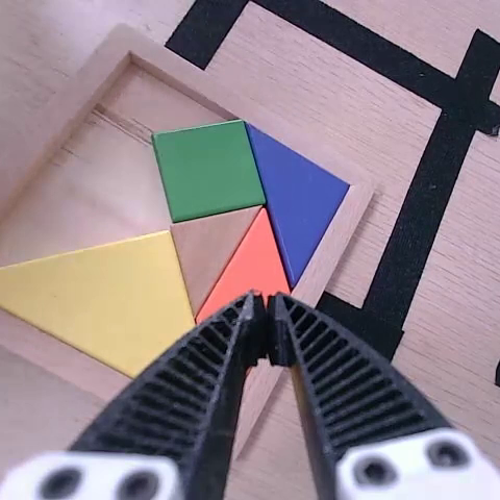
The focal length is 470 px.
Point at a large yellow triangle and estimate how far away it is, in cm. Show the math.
Position in the image: (95, 292)
Edge pixels: (72, 251), (96, 358)
Size in pixels = √((96 − 72)² + (358 − 251)²) = 110 px
Physical size ≈ 3.7 cm
Distance from the camera = focal length × physical size ÷ size in pixels = 470 × 3.7 ÷ 110 = 15.8 cm
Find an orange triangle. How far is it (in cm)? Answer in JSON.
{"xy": [251, 273], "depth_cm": 17.3}
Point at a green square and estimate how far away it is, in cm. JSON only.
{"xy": [207, 169], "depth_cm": 17.9}
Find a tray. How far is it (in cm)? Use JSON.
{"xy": [100, 94], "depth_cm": 18.1}
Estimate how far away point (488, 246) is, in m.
0.207
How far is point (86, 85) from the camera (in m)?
0.179
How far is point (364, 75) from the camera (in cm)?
21.4
